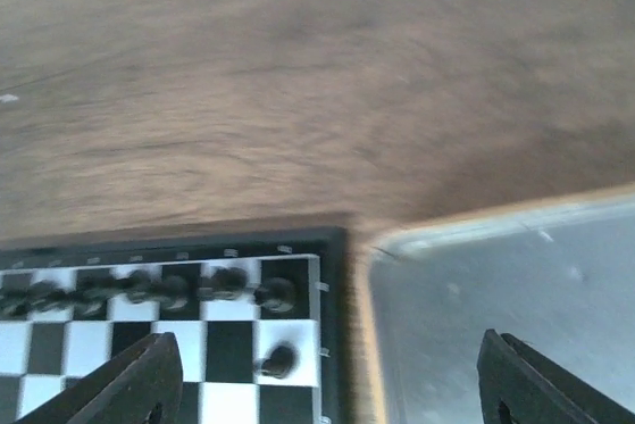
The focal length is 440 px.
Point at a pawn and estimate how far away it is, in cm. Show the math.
Position in the image: (276, 366)
Edge pixels: (264, 376), (295, 350)
Span in the image = sqrt((295 - 264)^2 + (376 - 350)^2) = 40 px
Physical span ≈ 1.9 cm
Distance = focal length * physical span / span in the image = 440 * 1.9 / 40 = 20.9 cm
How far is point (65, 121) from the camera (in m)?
0.327
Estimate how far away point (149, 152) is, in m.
0.297
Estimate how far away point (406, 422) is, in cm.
21.4
